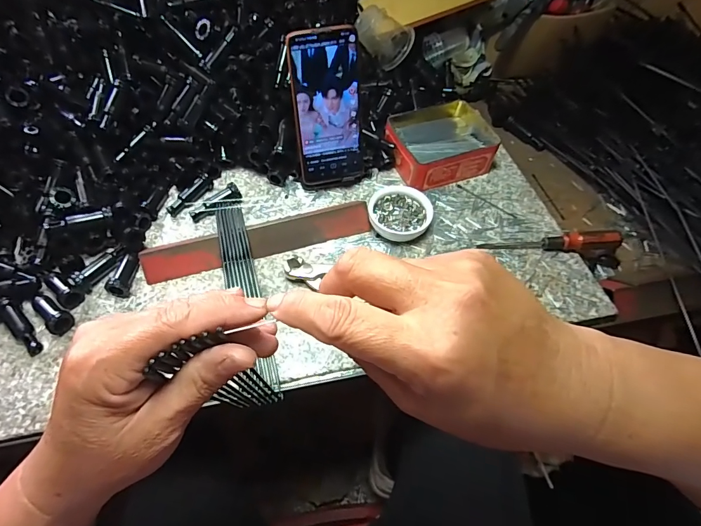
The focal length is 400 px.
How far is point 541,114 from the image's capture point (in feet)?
2.127

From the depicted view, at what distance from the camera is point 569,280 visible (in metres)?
0.463

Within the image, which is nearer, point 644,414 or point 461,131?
point 644,414

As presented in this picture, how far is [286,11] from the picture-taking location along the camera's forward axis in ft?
1.747

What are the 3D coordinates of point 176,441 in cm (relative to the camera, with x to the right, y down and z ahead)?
(-8.2, 8.4, 18.3)

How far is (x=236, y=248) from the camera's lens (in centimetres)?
42.7

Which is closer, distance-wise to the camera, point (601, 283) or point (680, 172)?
point (601, 283)

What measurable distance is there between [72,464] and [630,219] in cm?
64.6

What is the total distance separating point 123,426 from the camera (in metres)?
0.164

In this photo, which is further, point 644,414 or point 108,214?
point 108,214

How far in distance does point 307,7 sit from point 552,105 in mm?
404

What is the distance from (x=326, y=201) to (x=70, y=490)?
1.293 ft

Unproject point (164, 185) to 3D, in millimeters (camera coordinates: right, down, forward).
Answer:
(-241, -100, 492)

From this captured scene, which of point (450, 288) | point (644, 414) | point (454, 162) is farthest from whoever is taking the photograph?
point (454, 162)

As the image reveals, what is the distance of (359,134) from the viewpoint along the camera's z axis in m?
0.480

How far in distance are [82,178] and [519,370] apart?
1.604 feet

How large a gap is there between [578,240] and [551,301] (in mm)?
82

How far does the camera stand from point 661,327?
0.450 m

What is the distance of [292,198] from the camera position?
0.507 metres

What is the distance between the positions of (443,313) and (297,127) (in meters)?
0.370

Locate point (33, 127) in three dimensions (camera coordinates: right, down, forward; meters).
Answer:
(-0.349, -0.149, 0.406)

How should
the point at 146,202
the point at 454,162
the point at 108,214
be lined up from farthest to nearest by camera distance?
1. the point at 454,162
2. the point at 146,202
3. the point at 108,214

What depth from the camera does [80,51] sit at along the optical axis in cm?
47.3
